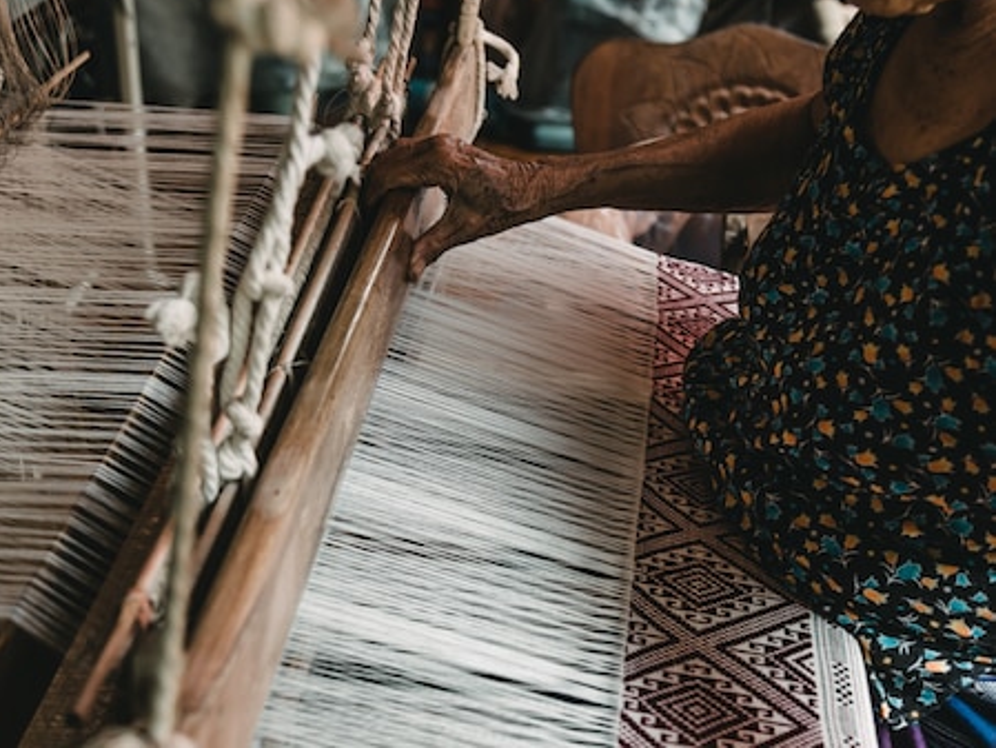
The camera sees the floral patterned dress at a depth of one hundred fifty-three centimetres.
